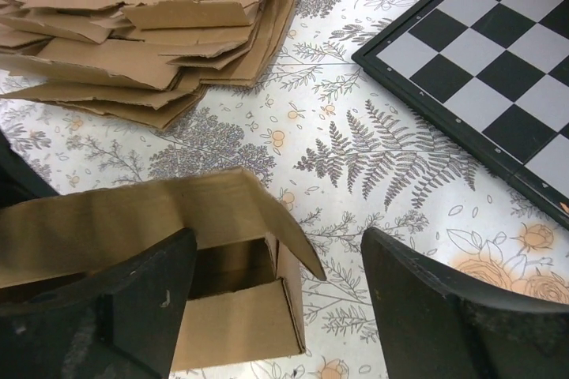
**Question:** Please identify whether the floral-patterned table cover near (329, 138) or the cardboard near (122, 63) is farther from the gripper's fingertips.
**Answer:** cardboard

**Question:** In the camera image, which side of the carton near (54, 237) is the gripper on: left or right?
**Answer:** right

**Question:** The carton near (54, 237) stays put; to reach it, must the floral-patterned table cover near (329, 138) move farther from the camera or closer to it?
**Answer:** closer

